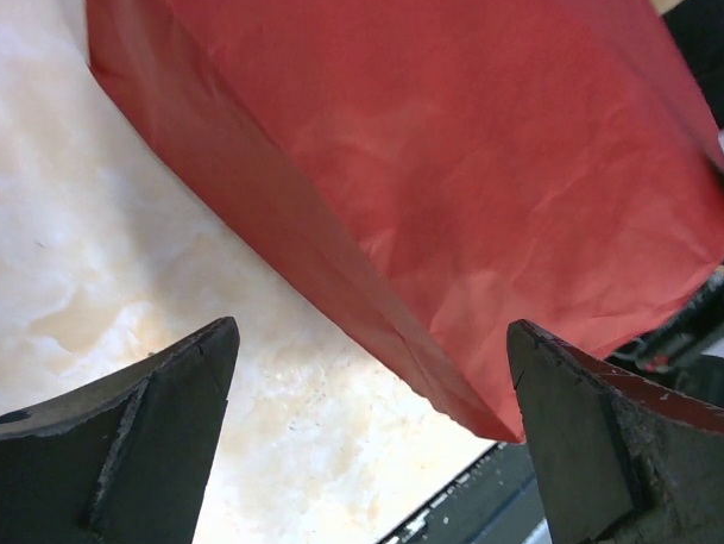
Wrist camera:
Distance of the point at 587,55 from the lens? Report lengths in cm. 19.7 cm
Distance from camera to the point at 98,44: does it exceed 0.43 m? No
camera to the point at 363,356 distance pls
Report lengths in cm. 35.7 cm
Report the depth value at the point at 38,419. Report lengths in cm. 7.4 cm
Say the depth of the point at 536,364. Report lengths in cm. 12.2 cm
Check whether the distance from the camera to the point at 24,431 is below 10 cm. Yes
